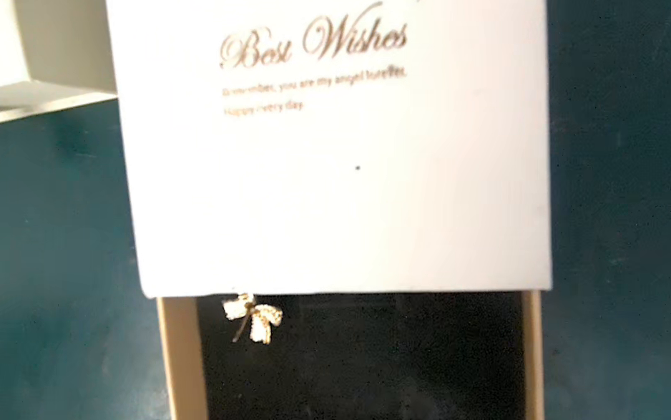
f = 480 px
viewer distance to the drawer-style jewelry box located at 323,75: 0.106m.
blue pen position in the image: Blue pen not found.
